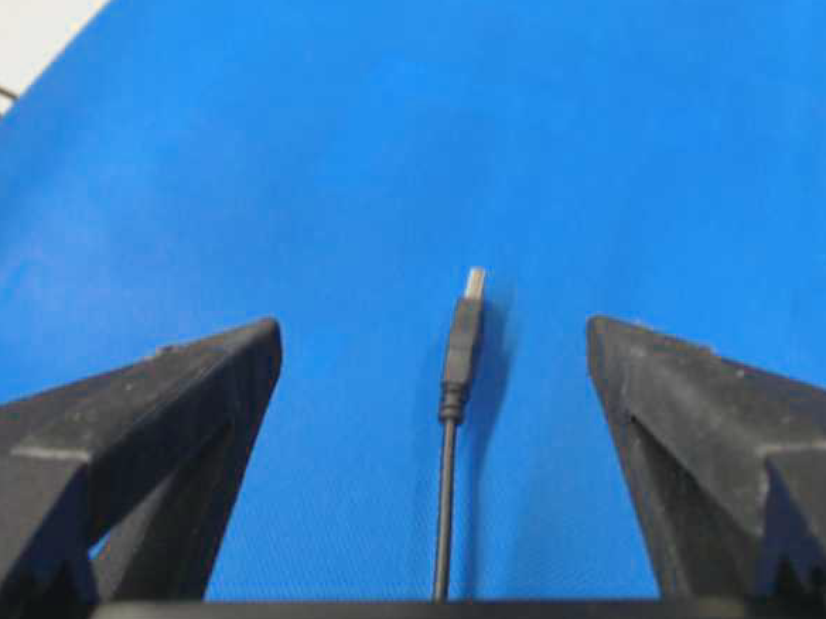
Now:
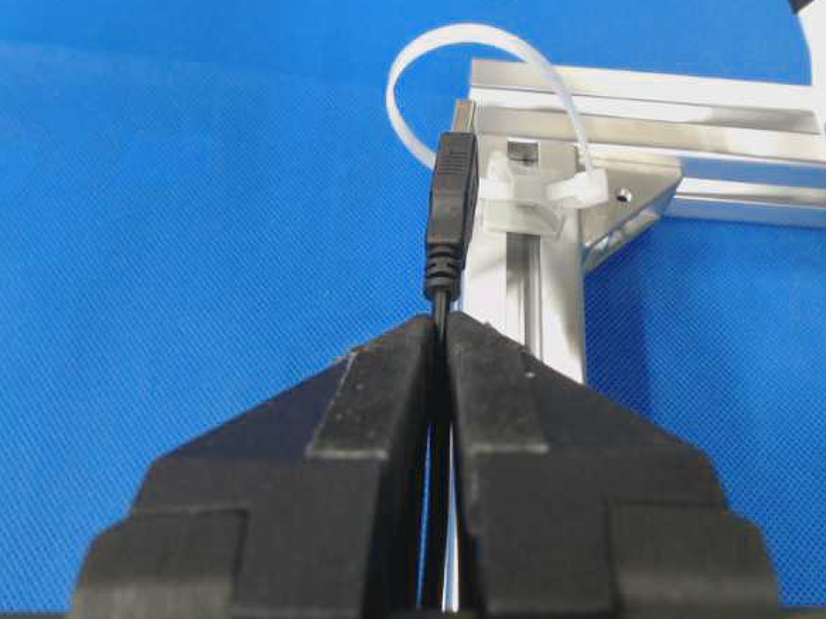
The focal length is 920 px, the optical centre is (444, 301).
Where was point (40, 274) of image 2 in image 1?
[597, 175]
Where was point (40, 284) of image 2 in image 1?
[597, 182]
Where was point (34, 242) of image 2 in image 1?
[591, 150]
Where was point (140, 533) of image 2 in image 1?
on the gripper
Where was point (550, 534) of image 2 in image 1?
on the gripper
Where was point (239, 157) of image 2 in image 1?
[765, 116]
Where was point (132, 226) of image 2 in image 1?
[675, 152]
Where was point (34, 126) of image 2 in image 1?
[588, 66]
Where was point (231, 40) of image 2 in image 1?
[753, 27]
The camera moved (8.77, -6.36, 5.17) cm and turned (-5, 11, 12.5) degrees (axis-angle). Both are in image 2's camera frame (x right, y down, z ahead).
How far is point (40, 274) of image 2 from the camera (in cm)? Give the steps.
Match in image 1: (597, 175)
Lens distortion: small
With the camera's turn undone = (597, 175) rotated by (5, -11, -12.5) degrees = (382, 83)
Disparity in x = 382 - 40 = 342 px
Pixels from centre = 382 - 444 = -62 px
Depth = (focal length · move right - pixels from centre · move ahead) / disparity = (920 · 8.77 - (-62) · 5.17) / 342 = (8068.4 - (-320.54)) / 342 = 8388.94 / 342 = 24.5 cm
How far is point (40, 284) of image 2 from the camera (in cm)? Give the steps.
Match in image 1: (597, 182)
Lens distortion: small
With the camera's turn undone = (597, 182) rotated by (5, -11, -12.5) degrees = (383, 90)
Disparity in x = 383 - 40 = 343 px
Pixels from centre = 383 - 444 = -61 px
Depth = (focal length · move right - pixels from centre · move ahead) / disparity = (920 · 8.77 - (-61) · 5.17) / 343 = (8068.4 - (-315.37)) / 343 = 8383.77 / 343 = 24.4 cm
